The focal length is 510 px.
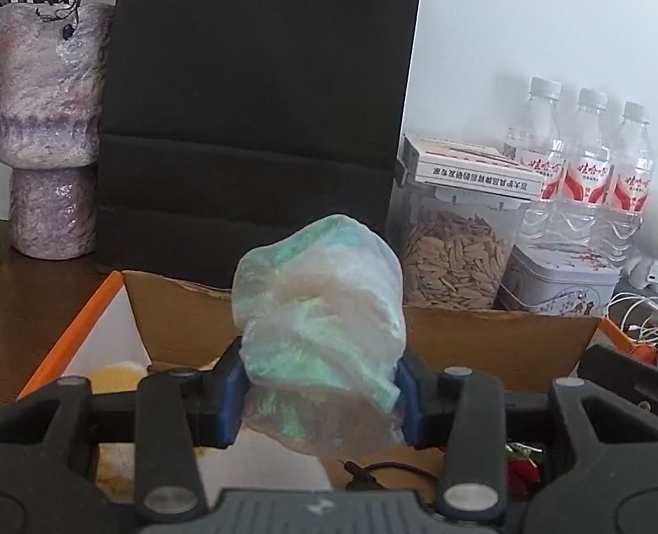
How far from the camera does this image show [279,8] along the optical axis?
0.371 metres

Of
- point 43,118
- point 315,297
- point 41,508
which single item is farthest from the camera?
point 43,118

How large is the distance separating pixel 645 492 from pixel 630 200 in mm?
545

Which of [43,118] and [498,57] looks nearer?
[43,118]

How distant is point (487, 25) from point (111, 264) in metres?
0.447

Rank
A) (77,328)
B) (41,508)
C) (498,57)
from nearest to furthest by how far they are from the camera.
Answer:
1. (41,508)
2. (77,328)
3. (498,57)

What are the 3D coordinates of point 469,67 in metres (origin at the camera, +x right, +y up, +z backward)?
(0.148, 0.207, -0.494)

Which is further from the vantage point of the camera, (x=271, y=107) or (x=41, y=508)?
(x=271, y=107)

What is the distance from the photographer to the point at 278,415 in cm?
12.2

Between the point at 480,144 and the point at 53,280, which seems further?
the point at 480,144

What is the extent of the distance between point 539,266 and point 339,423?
37.8cm

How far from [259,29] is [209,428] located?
0.358 meters

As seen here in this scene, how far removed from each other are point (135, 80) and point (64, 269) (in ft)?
0.618

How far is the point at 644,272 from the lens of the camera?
0.545 m

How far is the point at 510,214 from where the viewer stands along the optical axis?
0.429 metres

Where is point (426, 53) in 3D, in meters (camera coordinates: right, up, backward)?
(0.101, 0.218, -0.488)

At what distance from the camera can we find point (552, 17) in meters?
0.474

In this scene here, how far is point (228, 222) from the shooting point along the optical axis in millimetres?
433

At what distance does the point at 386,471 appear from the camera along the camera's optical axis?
27.5cm

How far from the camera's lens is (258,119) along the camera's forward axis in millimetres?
402

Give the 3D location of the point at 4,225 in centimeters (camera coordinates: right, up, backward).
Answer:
(-34.3, 3.7, -46.4)

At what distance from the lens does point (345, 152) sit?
0.411 meters

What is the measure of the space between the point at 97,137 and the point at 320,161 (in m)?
0.203
